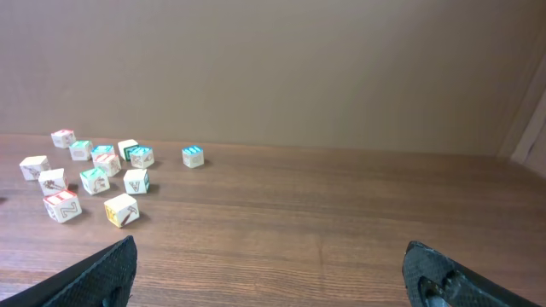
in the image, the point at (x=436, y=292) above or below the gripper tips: below
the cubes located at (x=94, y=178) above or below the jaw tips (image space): above
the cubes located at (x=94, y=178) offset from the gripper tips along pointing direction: 0.303 m
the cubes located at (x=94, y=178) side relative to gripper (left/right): left
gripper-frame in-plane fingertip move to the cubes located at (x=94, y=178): left 0.280 m; down 0.146 m
